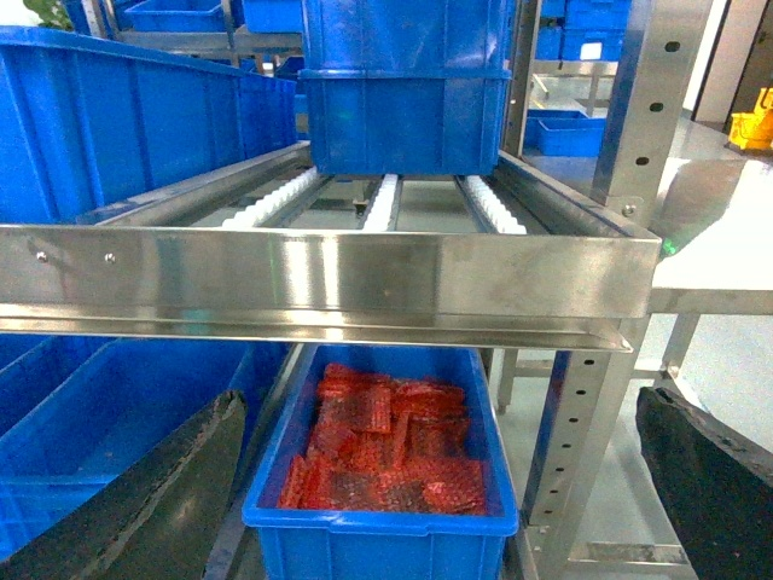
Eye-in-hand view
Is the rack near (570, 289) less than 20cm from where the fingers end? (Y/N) N.
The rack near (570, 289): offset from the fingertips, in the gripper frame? 12.5cm right, then 11.6cm down, then 26.2cm forward.
